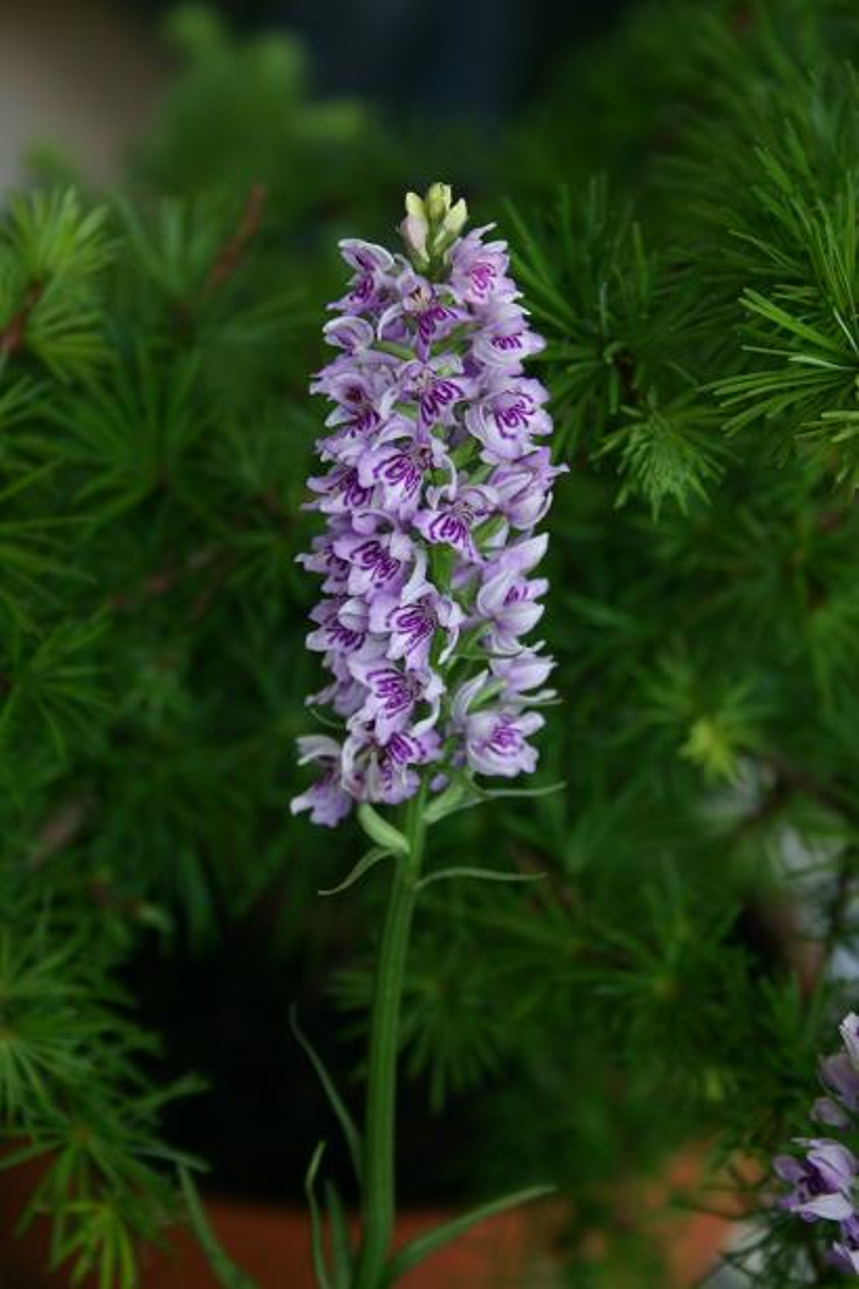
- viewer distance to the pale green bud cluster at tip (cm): 46.0
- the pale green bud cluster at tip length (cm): 1.6
